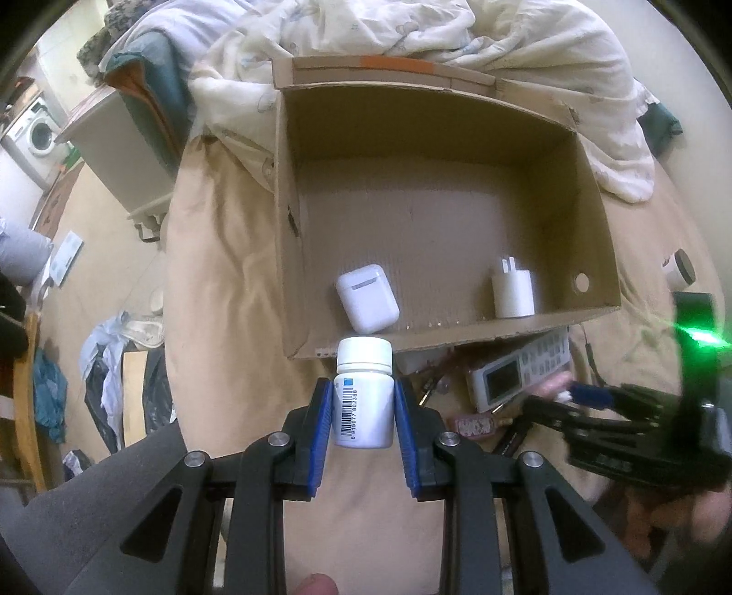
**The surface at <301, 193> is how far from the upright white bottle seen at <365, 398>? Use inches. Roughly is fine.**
8 inches

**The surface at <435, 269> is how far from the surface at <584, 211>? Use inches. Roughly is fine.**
7 inches

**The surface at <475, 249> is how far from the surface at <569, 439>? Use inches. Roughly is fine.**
8 inches

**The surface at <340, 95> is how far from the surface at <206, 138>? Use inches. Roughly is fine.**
11 inches

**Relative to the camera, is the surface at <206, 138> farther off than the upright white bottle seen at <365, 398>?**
yes

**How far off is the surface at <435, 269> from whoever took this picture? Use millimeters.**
255 millimeters

